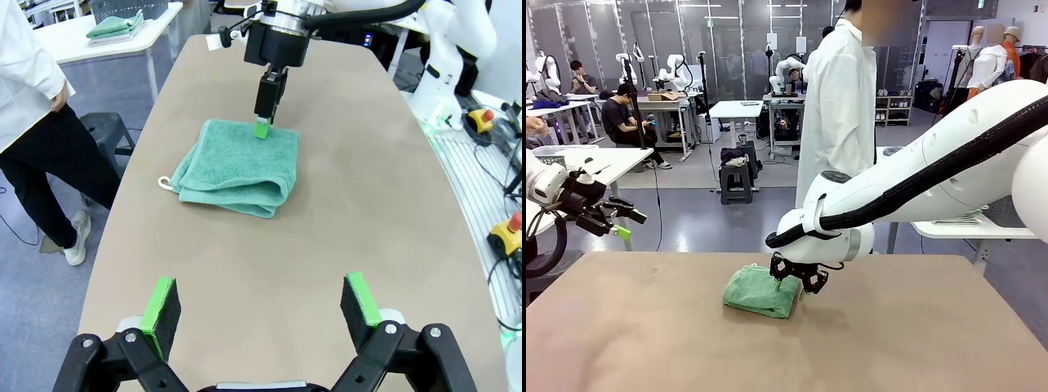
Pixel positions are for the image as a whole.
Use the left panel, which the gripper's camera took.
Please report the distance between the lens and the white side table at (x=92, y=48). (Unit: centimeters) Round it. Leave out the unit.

82

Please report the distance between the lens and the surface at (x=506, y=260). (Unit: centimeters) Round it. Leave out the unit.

54

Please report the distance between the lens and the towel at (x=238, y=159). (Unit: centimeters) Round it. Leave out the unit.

49

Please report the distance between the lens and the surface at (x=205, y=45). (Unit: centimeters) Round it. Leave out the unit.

79

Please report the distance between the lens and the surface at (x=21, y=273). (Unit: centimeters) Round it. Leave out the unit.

118

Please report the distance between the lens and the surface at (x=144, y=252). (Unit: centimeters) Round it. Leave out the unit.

38

